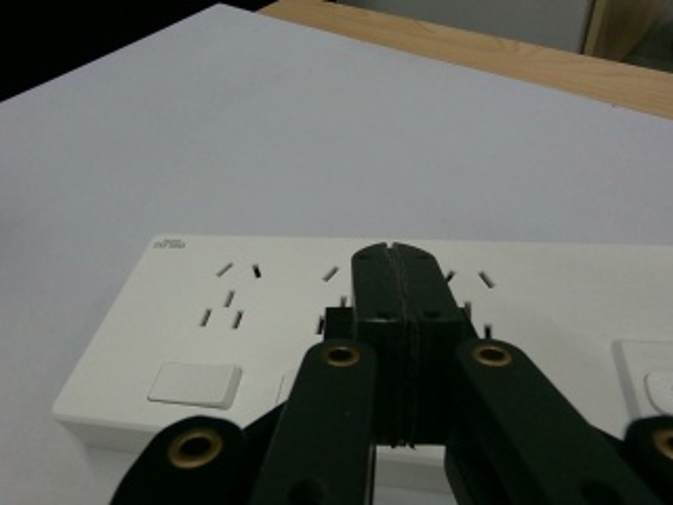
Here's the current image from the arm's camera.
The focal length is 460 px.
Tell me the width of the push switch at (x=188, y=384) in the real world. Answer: 0.013 m
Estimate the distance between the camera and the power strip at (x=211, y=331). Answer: 0.164 m
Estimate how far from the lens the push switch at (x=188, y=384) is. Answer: 0.150 m
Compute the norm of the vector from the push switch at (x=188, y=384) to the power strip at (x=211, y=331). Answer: 0.021 m
